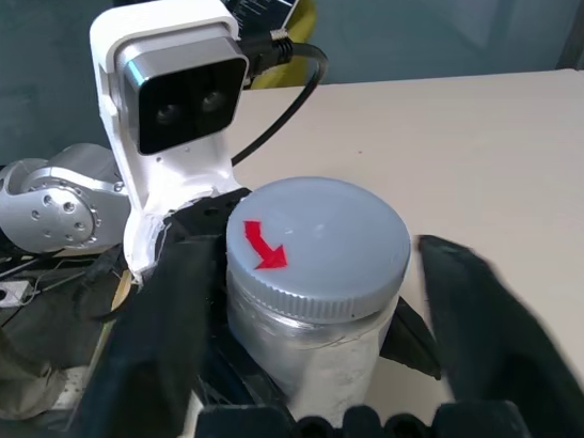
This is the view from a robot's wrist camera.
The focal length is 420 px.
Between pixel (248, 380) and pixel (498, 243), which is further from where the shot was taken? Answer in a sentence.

Pixel (498, 243) sits farther back.

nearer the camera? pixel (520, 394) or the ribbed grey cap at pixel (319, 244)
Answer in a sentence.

The nearer one is pixel (520, 394).

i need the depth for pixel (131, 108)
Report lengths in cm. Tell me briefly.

Maybe 15.1 cm.

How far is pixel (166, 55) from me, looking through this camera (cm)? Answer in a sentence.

I'd say 14.6 cm.

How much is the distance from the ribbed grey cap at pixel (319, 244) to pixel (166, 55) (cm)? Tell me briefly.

Best guess: 8.6 cm.

